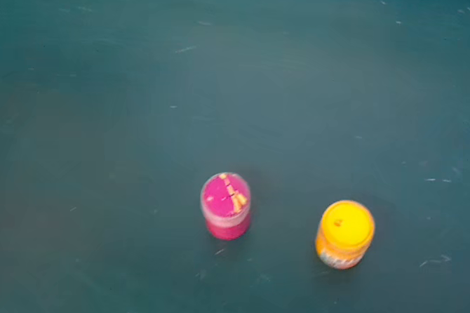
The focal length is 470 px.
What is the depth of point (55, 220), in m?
0.376
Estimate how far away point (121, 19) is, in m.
0.473
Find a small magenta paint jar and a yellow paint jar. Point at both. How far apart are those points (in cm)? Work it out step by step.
Small magenta paint jar: at (224, 202), depth ≈ 32.7 cm
Yellow paint jar: at (345, 234), depth ≈ 31.1 cm
Offset across the image ≈ 8.2 cm
Depth offset = 32.7 − 31.1 = 1.6 cm
Straight-line distance = √(offset across the image² + depth offset²) = √(8.2² + 1.6²) = 8.4 cm
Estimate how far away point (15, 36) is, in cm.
47.7
